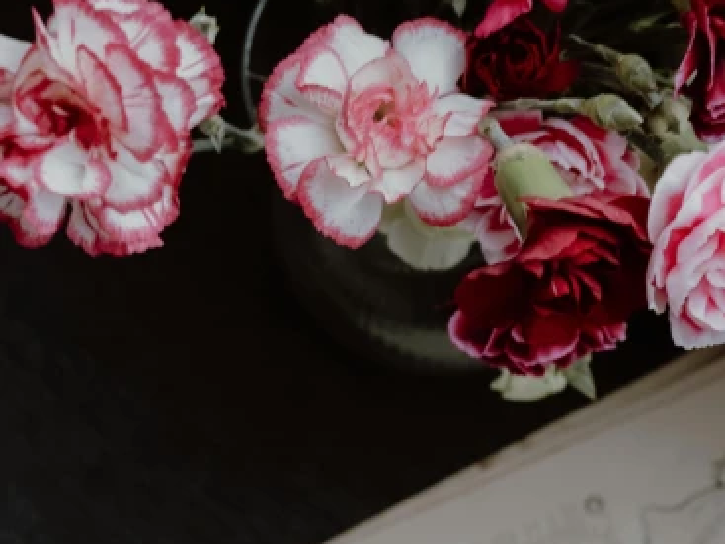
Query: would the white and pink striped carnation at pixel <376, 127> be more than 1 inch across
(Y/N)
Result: Y
